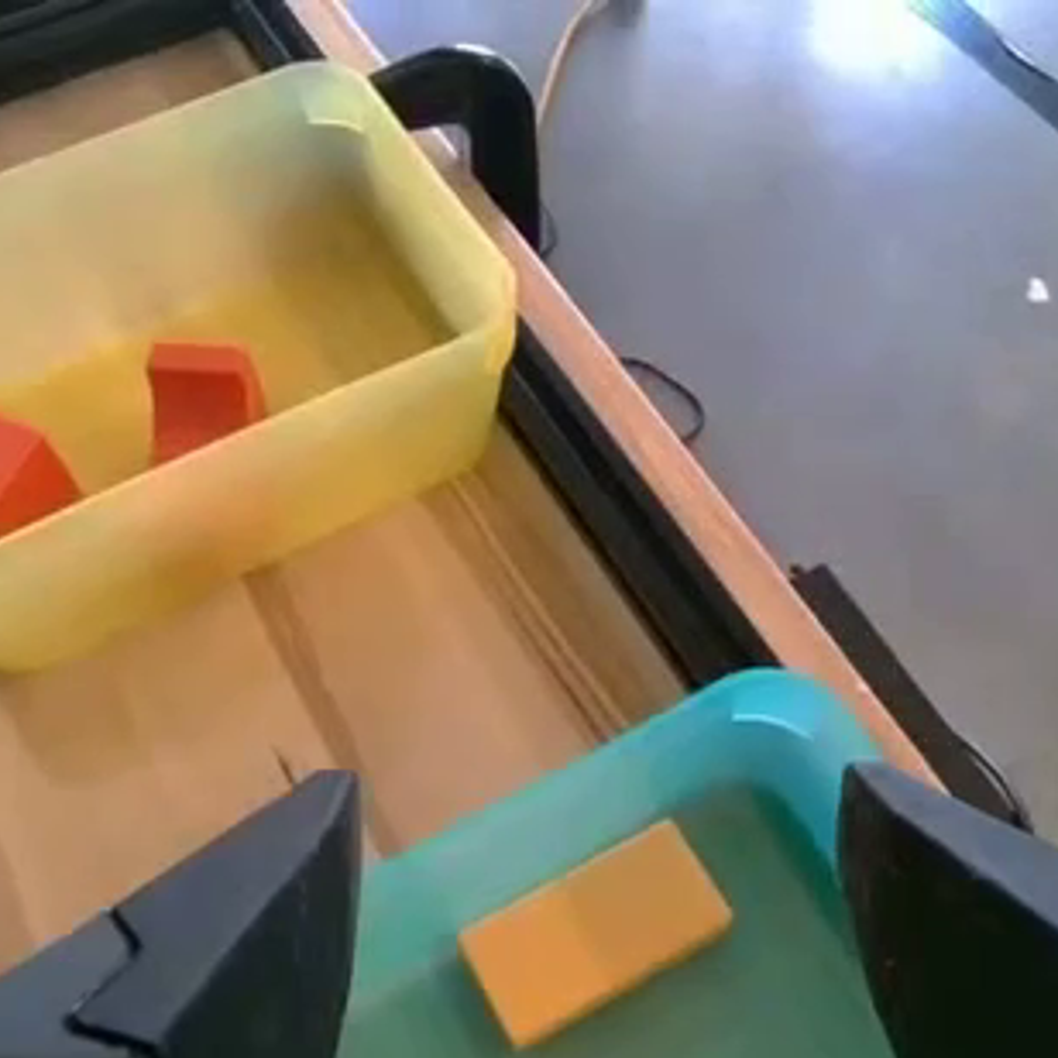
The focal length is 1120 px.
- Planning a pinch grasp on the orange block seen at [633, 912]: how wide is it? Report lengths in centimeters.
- For the orange block seen at [633, 912], the width is 3.0 centimeters.
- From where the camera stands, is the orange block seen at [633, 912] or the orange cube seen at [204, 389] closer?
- For the orange block seen at [633, 912] versus the orange cube seen at [204, 389], closer to the camera is the orange block.
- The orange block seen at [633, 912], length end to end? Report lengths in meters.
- The real-world length of the orange block seen at [633, 912] comes to approximately 0.061 meters.
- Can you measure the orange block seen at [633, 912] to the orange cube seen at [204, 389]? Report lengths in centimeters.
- A straight line from the orange block seen at [633, 912] to the orange cube seen at [204, 389] would be 19.7 centimeters long.
